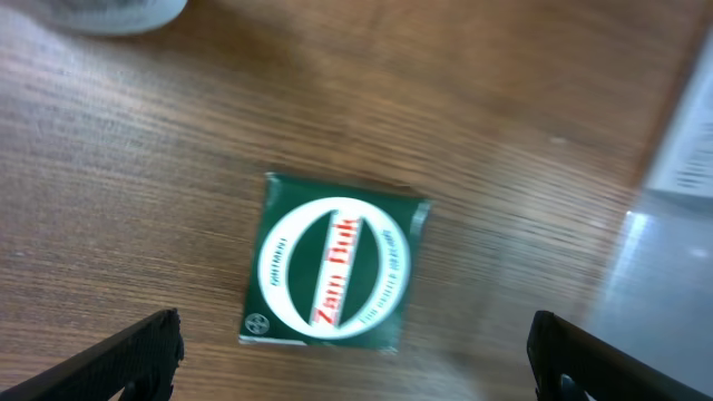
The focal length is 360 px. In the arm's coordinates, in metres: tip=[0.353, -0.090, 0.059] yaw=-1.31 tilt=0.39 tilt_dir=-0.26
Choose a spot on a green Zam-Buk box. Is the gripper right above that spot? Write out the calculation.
Green Zam-Buk box: at (338, 240)
Spot straight below the gripper: (331, 275)
Error right in the image ≈ 0.003 m
Error up in the image ≈ 0.014 m
Image right, in the arm's axes = (cos(yaw), sin(yaw)) = (cos(-1.31), sin(-1.31)) = (0.258, -0.966)
Image up, in the arm's axes = (-sin(yaw), cos(yaw)) = (0.966, 0.258)
Move = error right * image right + error up * image up = 0.003 * (0.258, -0.966) + 0.014 * (0.966, 0.258) = (0.014, 0.001) m
Target = tip + move = (0.353, -0.090) + (0.014, 0.001) = (0.367, -0.089) m
Distance to move = sqrt(0.014^2 + 0.001^2) = 0.014 m
Lined up (within 0.02 m)? 0.014 < 0.02, so yes
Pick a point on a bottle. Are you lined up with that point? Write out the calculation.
Bottle: at (95, 17)
Spot straight below the gripper: (331, 275)
Error right in the image ≈ -0.085 m
Error up in the image ≈ 0.095 m
Image right, in the arm's axes = (cos(yaw), sin(yaw)) = (cos(-1.31), sin(-1.31)) = (0.258, -0.966)
Image up, in the arm's axes = (-sin(yaw), cos(yaw)) = (0.966, 0.258)
Move = error right * image right + error up * image up = -0.085 * (0.258, -0.966) + 0.095 * (0.966, 0.258) = (0.070, 0.107) m
Target = tip + move = (0.353, -0.090) + (0.070, 0.107) = (0.423, 0.017) m
Distance to move = sqrt(0.070^2 + 0.107^2) = 0.128 m
Lined up (within 0.02 m)? 0.128 >= 0.02, so no
